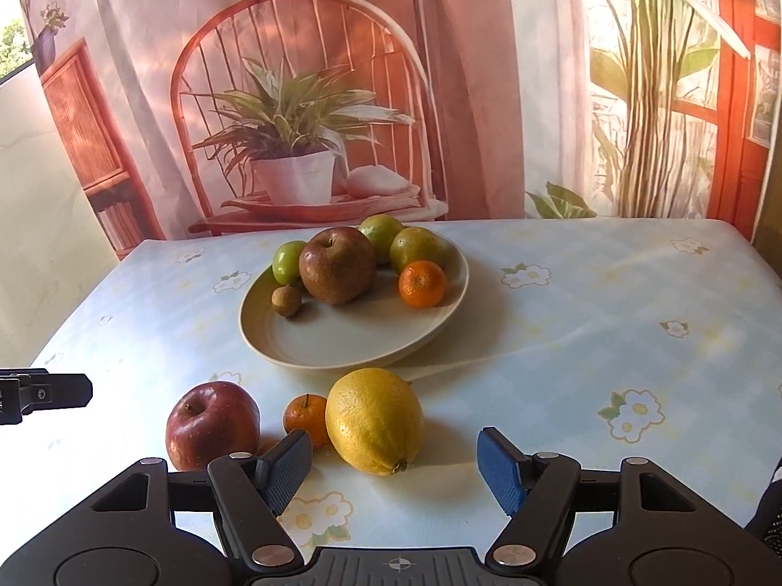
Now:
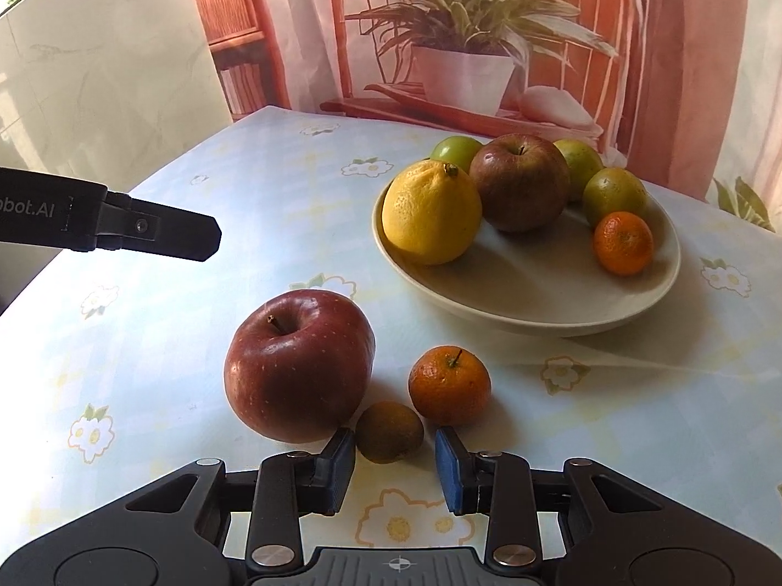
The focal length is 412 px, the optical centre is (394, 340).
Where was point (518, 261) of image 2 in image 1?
[349, 323]
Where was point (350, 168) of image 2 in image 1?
[219, 285]
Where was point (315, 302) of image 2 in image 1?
[212, 390]
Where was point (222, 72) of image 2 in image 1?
[99, 213]
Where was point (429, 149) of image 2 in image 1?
[272, 256]
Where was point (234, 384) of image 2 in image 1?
[175, 454]
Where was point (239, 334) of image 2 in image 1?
[169, 422]
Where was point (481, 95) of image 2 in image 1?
[314, 188]
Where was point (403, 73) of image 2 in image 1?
[249, 186]
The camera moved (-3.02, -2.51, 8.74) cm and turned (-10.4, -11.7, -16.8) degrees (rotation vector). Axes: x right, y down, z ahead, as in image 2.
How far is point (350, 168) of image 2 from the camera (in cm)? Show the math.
In image 1: (219, 285)
Lens distortion: too large to triangulate
Depth ≈ 34.9 cm
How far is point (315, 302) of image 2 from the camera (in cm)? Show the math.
In image 1: (212, 390)
Lens distortion: too large to triangulate
Depth ≈ 16.4 cm
